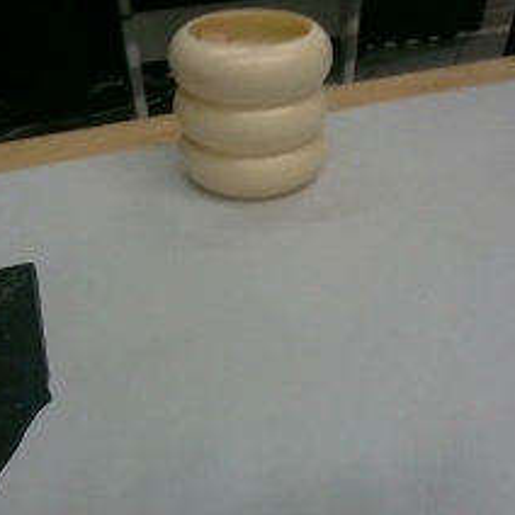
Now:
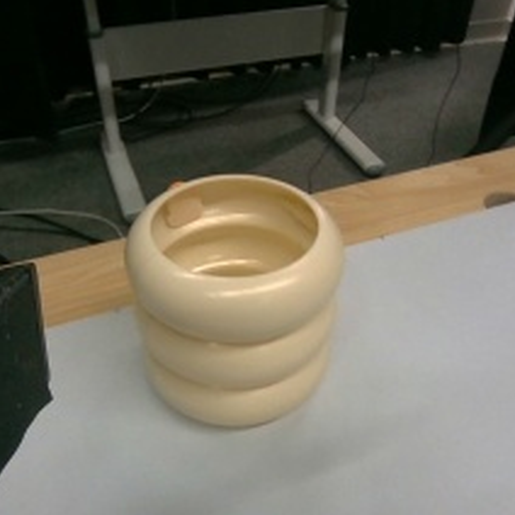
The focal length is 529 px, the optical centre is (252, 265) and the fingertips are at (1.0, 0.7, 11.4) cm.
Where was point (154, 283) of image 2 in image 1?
[189, 60]
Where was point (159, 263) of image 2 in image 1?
[193, 45]
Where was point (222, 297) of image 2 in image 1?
[239, 65]
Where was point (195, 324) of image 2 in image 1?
[218, 84]
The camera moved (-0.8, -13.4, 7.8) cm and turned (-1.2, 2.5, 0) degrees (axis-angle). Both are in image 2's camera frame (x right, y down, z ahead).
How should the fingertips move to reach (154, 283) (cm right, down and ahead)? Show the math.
In image 1: (189, 60)
Lens distortion: small
Without the rotation = (189, 60) rotated by (1.2, -2.5, 0) degrees = (165, 46)
Disparity in y = 46 - 283 = -237 px
Pixels from centre = 46 - 265 = -219 px
Depth = (focal length * move down - pixels from centre * move ahead) / disparity = (529 * (-13.4) - (-219) * 7.8) / (-237) = (-7088.6 - (-1708.2)) / (-237) = -5380.4 / (-237) = 22.7 cm
Right of the camera = (x - centre x) * depth / focal length = (154 - 252) * 22.7 / 529 = -4.2 cm
Down from the camera = (y - centre y) * depth / focal length = (283 - 265) * 22.7 / 529 = 0.8 cm
Offset = (right, down, depth) - fingertips = (-4.2, 0.8, 22.7) - (1.0, 0.7, 11.4) = (-5.2, 0.1, 11.3) cm
Between the fingers? no
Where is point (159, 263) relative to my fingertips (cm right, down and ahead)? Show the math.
In image 1: (193, 45)
Lens distortion: small
Without the rotation = (193, 45) rotated by (1.2, -2.5, 0) degrees = (169, 31)
Disparity in y = 31 - 263 = -232 px
Pixels from centre = 31 - 265 = -234 px
Depth = (focal length * move down - pixels from centre * move ahead) / disparity = (529 * (-13.4) - (-234) * 7.8) / (-232) = (-7088.6 - (-1825.2)) / (-232) = -5263.4 / (-232) = 22.7 cm
Right of the camera = (x - centre x) * depth / focal length = (159 - 252) * 22.7 / 529 = -4.0 cm
Down from the camera = (y - centre y) * depth / focal length = (263 - 265) * 22.7 / 529 = -0.1 cm
Offset = (right, down, depth) - fingertips = (-4.0, -0.1, 22.7) - (1.0, 0.7, 11.4) = (-5.0, -0.8, 11.3) cm
Between the fingers? no
